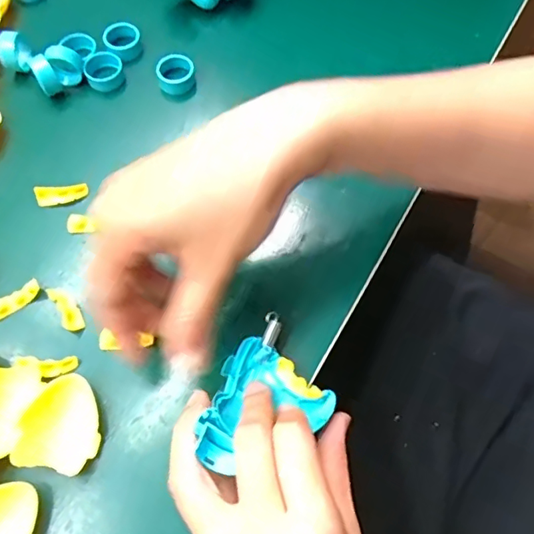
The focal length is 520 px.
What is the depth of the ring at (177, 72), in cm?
35.7
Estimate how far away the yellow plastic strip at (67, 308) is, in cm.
28.7
